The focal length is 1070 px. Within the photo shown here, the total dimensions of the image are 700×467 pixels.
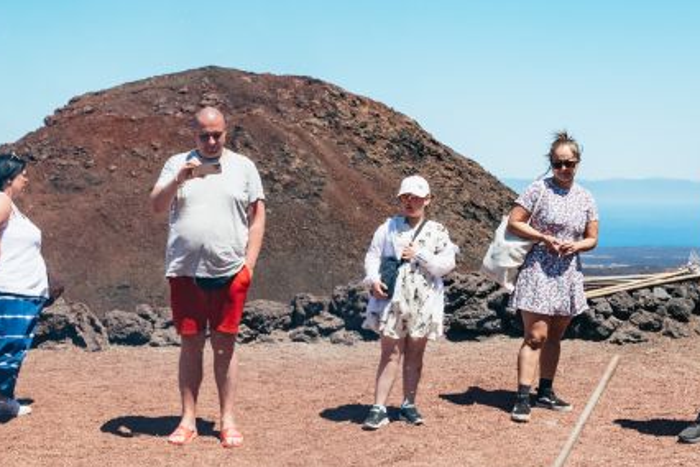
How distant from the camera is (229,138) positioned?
22031 mm

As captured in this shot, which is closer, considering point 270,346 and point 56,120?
point 270,346

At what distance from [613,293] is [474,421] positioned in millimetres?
4959

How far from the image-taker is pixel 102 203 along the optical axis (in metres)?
19.8

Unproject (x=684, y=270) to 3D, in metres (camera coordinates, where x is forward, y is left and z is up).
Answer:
(14.47, -4.44, -0.51)

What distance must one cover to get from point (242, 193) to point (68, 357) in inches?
209

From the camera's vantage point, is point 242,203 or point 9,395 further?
point 9,395

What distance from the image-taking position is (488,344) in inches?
479

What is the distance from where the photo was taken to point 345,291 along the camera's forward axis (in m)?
13.6

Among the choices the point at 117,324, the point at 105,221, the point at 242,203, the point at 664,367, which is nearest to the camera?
the point at 242,203

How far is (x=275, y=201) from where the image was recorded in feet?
67.5

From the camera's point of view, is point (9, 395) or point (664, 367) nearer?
point (9, 395)

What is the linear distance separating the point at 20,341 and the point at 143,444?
140 cm

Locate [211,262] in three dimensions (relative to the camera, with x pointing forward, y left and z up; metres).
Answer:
(7.20, 0.94, -0.20)

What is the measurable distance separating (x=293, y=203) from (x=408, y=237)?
1275 centimetres

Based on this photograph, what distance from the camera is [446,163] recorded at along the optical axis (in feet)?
83.8

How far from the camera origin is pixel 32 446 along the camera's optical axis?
7730 mm

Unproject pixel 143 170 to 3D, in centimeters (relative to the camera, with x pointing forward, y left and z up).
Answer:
(2078, 404, 123)

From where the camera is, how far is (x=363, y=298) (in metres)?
13.4

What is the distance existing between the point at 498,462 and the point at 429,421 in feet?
4.00

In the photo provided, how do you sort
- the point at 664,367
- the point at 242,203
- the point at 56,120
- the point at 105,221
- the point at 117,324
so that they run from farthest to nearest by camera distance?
the point at 56,120 → the point at 105,221 → the point at 117,324 → the point at 664,367 → the point at 242,203

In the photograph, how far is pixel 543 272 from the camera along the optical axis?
818cm

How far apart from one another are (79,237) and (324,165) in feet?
18.0
